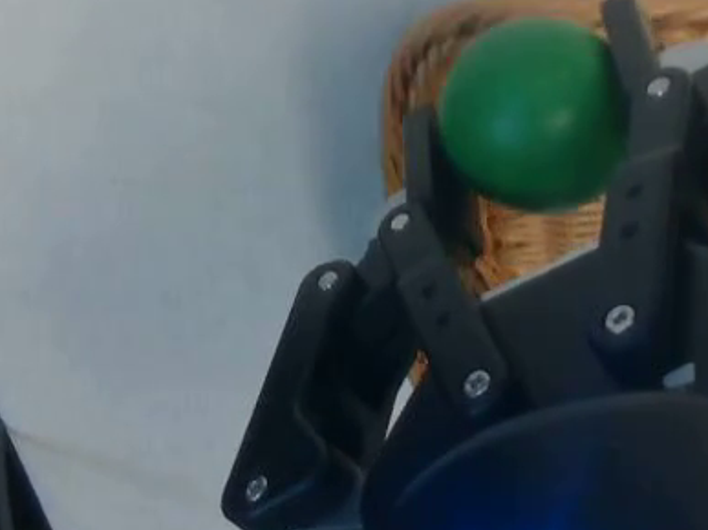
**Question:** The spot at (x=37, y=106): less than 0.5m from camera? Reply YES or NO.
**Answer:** YES

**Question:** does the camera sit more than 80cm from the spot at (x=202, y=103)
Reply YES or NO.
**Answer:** NO

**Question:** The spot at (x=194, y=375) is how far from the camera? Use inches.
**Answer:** 20.6in

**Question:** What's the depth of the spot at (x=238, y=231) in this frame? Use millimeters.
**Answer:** 462mm

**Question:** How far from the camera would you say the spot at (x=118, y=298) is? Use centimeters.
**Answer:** 49.6cm

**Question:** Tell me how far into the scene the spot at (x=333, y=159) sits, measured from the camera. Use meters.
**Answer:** 0.431m

